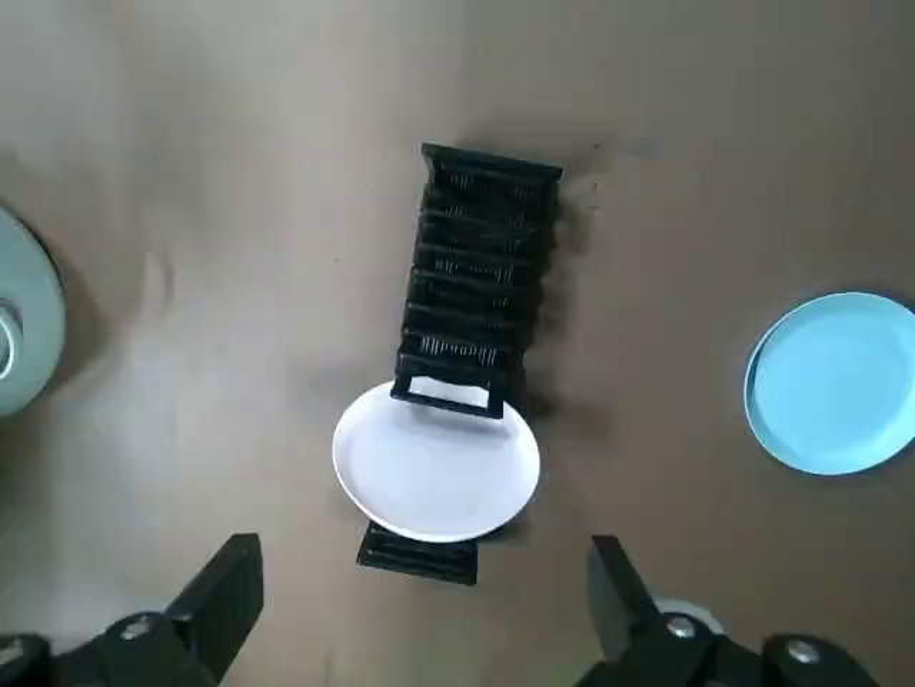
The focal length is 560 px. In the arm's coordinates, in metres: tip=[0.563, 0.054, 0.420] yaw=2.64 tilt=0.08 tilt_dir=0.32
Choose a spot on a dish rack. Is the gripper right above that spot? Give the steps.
Dish rack: pixel (488, 211)
Spot straight below the gripper: (473, 333)
Offset right in the image ≈ 0.014 m
Offset up in the image ≈ 0.115 m
Image right, in the arm's axes = (cos(yaw), sin(yaw)) = (cos(2.64), sin(2.64)) = (-0.877, 0.481)
Image up, in the arm's axes = (-sin(yaw), cos(yaw)) = (-0.481, -0.877)
Move = offset right · image right + offset up · image up = 0.014 · (-0.877, 0.481) + 0.115 · (-0.481, -0.877) = (-0.068, -0.094) m
New position = tip + move = (0.563, 0.054) + (-0.068, -0.094) = (0.495, -0.040) m
Distance to move = √((-0.068)² + (-0.094)²) = 0.116 m
Lined up (within 0.02 m)? 0.116 ≥ 0.02, so no
